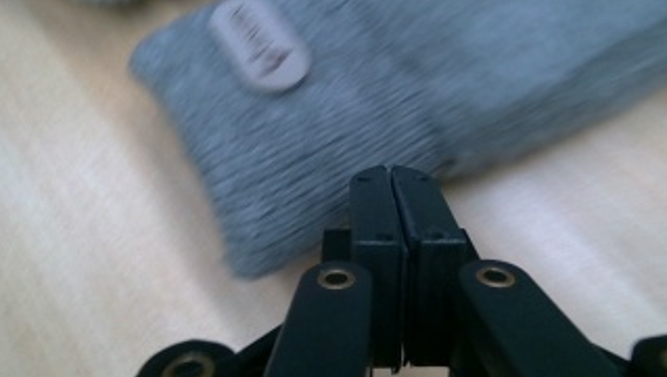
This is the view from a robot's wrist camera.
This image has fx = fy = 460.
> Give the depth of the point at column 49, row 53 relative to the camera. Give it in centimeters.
16.4 centimeters.
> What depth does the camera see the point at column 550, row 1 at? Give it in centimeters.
13.7 centimeters.
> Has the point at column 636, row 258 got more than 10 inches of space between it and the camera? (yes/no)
No.
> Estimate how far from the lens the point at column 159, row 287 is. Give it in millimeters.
135 millimeters.
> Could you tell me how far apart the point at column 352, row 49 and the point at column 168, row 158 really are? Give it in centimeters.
6.8 centimeters.
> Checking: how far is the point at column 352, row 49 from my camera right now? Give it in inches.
5.3 inches.
